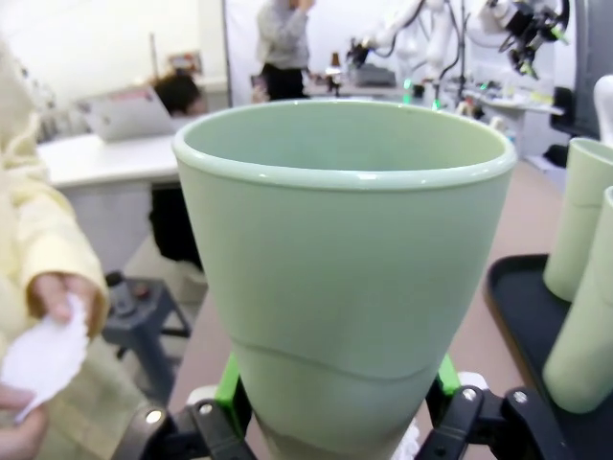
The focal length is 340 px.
* **real distance the surface at (404,53) to the surface at (88,155):** 2.39 meters
* **real distance the surface at (56,212) to the surface at (69,99):** 5.03 meters
* **real distance the surface at (536,134) to the surface at (61,39):** 5.65 meters
* **depth separation the surface at (88,155) to the surface at (61,39):** 2.27 meters
